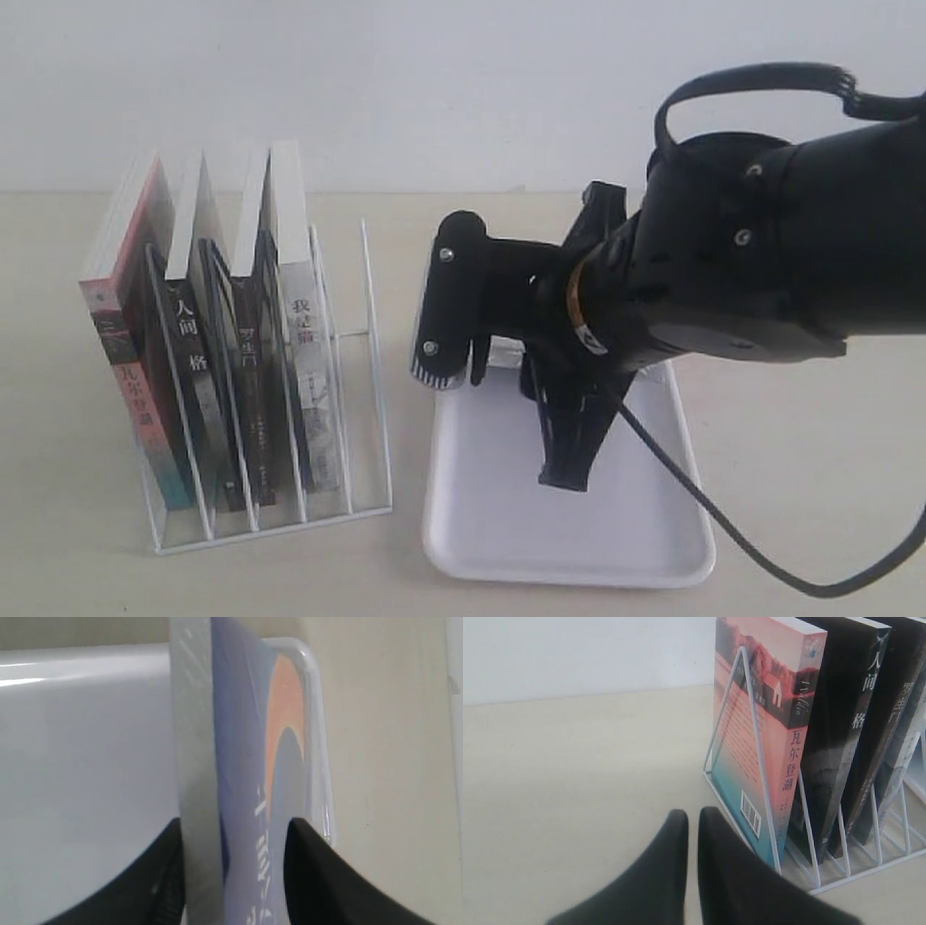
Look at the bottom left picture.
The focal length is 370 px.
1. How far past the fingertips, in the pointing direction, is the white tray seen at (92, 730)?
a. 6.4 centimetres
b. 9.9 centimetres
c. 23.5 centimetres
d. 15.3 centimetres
b. 9.9 centimetres
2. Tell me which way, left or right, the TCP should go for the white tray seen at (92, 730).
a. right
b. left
b. left
